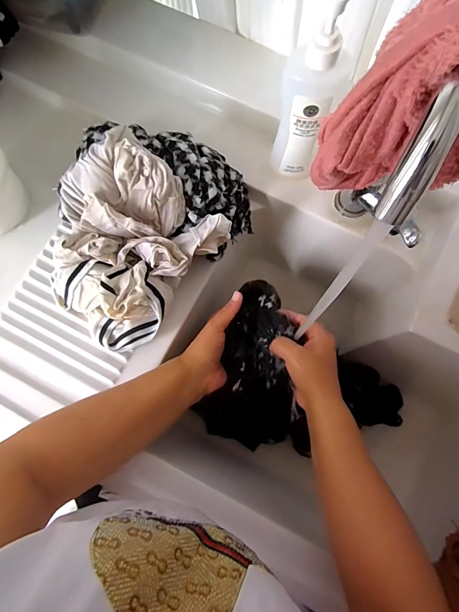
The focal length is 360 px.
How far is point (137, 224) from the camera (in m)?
0.36
